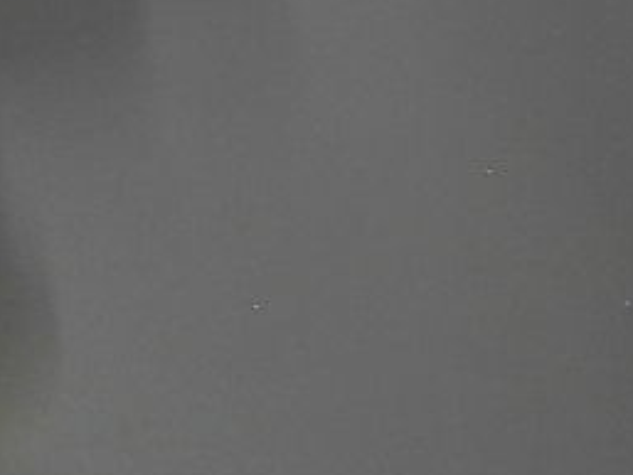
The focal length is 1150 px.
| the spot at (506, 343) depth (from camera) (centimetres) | 41.9 |
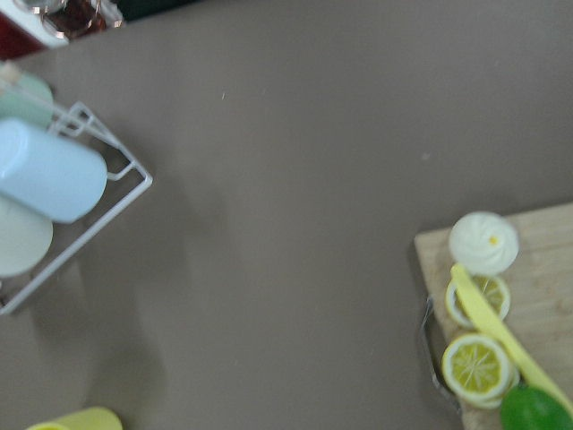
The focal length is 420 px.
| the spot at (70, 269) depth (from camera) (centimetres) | 40.6 |
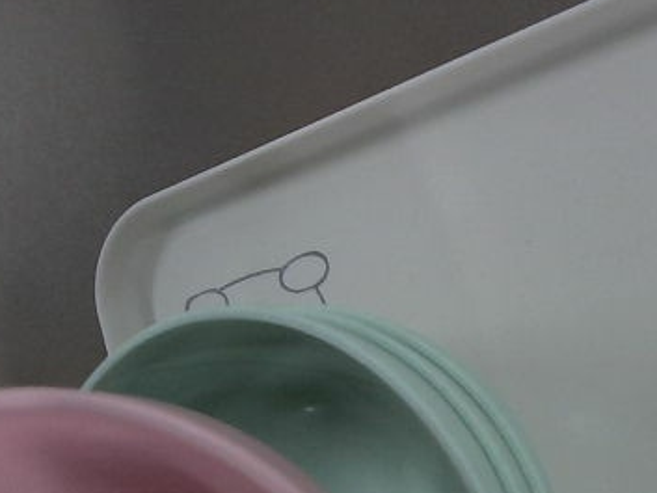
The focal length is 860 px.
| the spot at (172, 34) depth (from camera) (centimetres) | 31.6 |
